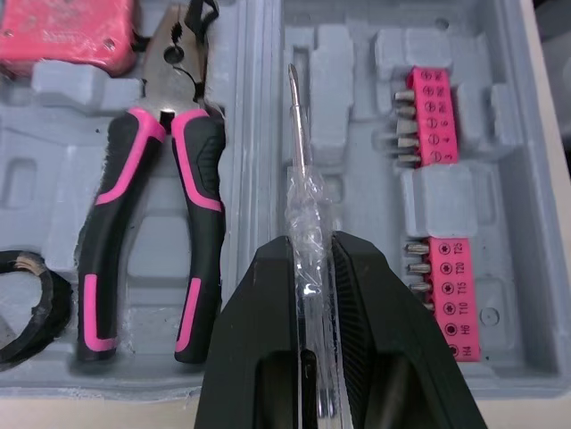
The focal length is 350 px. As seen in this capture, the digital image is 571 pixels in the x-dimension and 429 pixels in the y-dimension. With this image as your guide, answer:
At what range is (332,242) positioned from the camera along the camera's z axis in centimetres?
9.4

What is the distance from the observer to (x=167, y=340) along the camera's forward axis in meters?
0.142

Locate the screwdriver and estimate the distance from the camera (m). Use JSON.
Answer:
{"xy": [302, 201], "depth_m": 0.106}

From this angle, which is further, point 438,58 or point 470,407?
point 438,58

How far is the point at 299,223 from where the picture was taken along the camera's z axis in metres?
0.101

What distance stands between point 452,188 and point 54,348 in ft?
0.561

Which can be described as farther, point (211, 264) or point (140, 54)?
point (140, 54)

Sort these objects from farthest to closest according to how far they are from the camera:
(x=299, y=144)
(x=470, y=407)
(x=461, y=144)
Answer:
(x=461, y=144) > (x=299, y=144) > (x=470, y=407)

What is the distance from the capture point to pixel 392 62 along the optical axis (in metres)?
0.162

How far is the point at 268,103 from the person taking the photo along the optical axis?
15.6cm

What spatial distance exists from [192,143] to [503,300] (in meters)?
0.145

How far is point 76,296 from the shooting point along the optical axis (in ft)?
0.471

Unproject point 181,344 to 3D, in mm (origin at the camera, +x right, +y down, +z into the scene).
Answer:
(-38, 48, 129)

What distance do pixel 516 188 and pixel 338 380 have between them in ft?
0.397

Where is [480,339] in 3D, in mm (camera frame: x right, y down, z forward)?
(79, 50, 142)

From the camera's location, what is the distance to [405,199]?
0.147m

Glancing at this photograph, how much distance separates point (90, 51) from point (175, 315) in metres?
0.124

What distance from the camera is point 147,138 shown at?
14.5 cm
